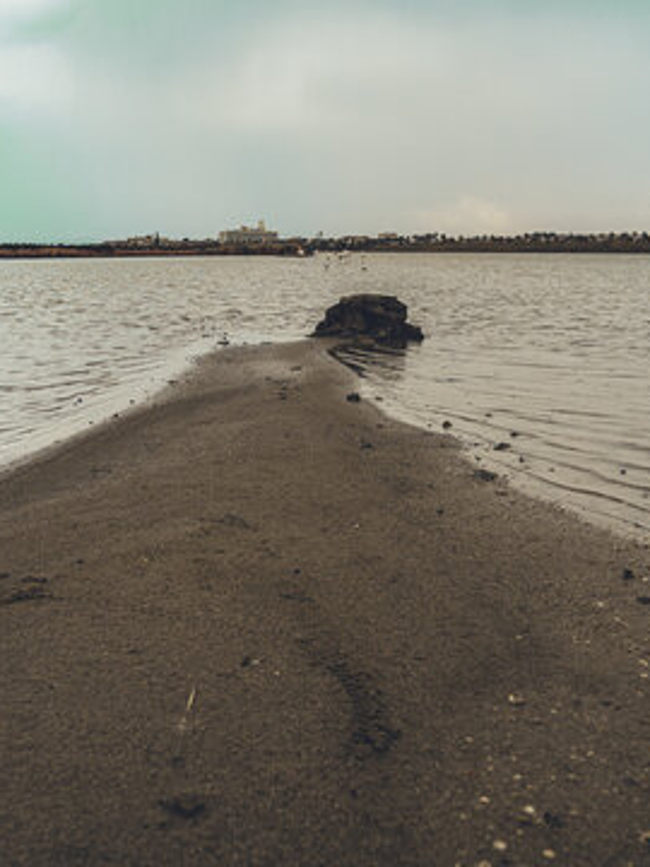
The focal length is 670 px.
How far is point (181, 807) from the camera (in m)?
2.793
